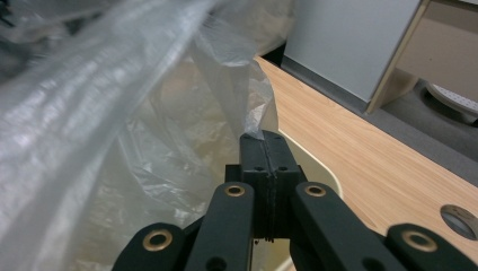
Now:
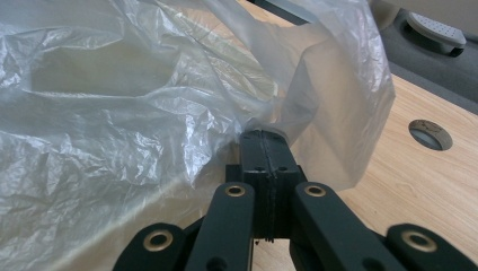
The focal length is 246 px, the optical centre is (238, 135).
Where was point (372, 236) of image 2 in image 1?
on the gripper
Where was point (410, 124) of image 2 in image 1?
[442, 208]
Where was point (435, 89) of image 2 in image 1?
[459, 159]
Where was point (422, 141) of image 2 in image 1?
[454, 226]
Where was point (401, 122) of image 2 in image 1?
[432, 205]
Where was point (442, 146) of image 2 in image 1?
[475, 234]
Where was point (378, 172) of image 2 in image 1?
hidden
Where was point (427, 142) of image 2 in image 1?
[460, 228]
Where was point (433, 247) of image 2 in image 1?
on the gripper
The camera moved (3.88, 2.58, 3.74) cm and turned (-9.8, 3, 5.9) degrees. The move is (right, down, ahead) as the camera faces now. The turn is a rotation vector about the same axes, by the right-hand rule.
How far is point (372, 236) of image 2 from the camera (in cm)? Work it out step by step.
Same point in image 1: it moves with the camera, so can't triangulate
Estimated depth: about 5.2 cm
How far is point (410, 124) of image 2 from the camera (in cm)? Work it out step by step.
Same point in image 1: (442, 208)
Lens distortion: small
Corrected for the turn = (442, 208) rotated by (9.8, -3, -5.9) degrees = (420, 143)
Disparity in y = 143 - 124 = 19 px
Pixels from centre = 143 - 135 = 8 px
Depth = (focal length * move down - pixels from centre * move ahead) / disparity = (246 * 2.58 - 8 * 3.74) / 19 = (634.68 - 29.92) / 19 = 604.76 / 19 = 31.8 cm
